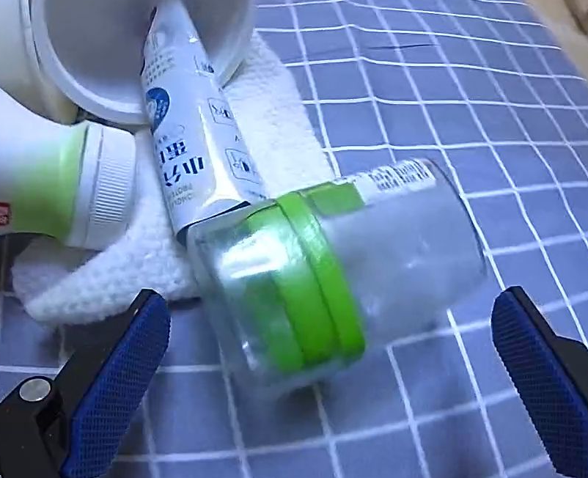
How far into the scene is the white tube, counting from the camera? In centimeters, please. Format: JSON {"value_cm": 14.1}
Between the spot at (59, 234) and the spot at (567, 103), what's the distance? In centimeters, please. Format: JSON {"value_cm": 26.1}
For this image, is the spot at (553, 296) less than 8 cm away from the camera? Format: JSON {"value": false}
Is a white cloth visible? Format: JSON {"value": true}
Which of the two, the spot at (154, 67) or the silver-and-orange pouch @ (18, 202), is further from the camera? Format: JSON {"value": null}
